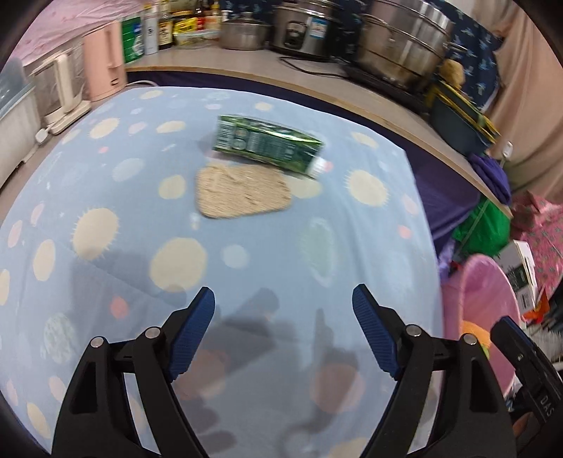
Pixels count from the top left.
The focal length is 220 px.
(1) Give me the range from the camera to point (218, 285). Use cm.
Solution: 17.0 cm
(2) How far off is point (148, 133) from whoever took this picture? Use cm.
Solution: 26.0 cm
(3) Compute the depth of point (407, 221) in camera coordinates. Use cm.
Solution: 26.4 cm
